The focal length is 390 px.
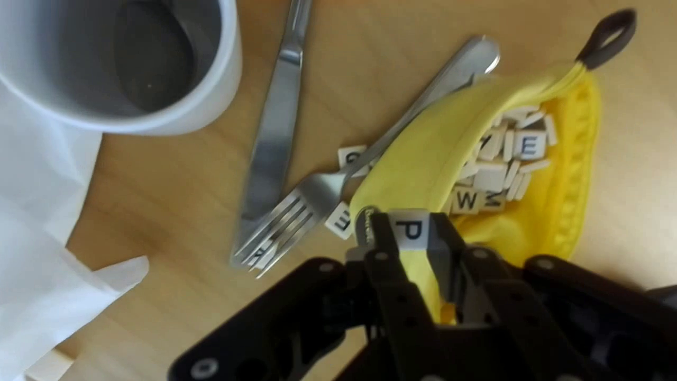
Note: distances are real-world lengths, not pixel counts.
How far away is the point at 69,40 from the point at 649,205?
1.249 feet

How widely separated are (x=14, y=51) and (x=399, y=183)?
177 mm

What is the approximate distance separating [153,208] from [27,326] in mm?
80

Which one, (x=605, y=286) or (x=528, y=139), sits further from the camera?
(x=528, y=139)

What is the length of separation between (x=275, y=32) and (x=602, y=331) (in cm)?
21.4

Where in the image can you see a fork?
(322,191)

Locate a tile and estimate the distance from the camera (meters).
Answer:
(408,228), 0.171 meters

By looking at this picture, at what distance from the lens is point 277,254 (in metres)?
0.24

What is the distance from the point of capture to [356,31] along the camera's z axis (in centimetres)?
24.1

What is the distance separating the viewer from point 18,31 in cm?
13.6

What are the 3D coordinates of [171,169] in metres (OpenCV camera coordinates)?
(-0.101, -0.014, 0.230)

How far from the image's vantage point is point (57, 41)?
157 millimetres

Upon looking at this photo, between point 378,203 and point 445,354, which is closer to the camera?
point 445,354

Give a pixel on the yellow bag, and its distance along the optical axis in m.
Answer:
(422,142), 0.224 m

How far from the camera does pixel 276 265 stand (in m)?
0.25

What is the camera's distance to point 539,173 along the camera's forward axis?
252 millimetres

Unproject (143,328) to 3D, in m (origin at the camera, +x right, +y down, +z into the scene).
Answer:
(-0.121, 0.083, 0.237)

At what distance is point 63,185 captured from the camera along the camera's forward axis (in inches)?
8.40

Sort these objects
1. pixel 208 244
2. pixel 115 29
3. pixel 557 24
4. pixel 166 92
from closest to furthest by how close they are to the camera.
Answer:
pixel 115 29 < pixel 166 92 < pixel 208 244 < pixel 557 24

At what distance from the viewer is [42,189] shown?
8.31 inches

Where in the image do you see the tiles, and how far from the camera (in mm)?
(491, 177), 251 mm

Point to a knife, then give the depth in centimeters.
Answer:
(278,116), 23.3 centimeters
